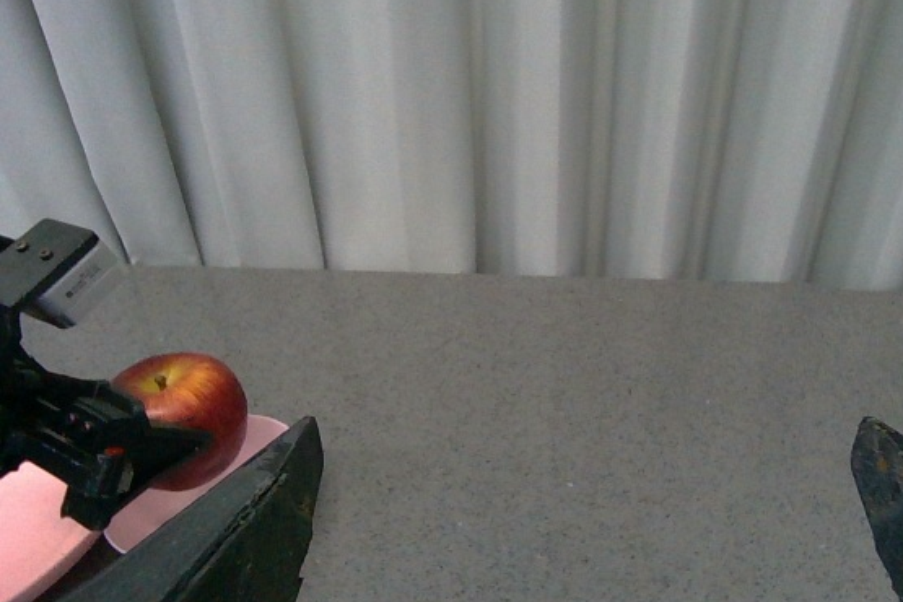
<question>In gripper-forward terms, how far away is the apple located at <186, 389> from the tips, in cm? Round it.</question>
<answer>20</answer>
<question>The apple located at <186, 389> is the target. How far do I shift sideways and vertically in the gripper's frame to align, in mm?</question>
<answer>left by 193 / down by 157</answer>
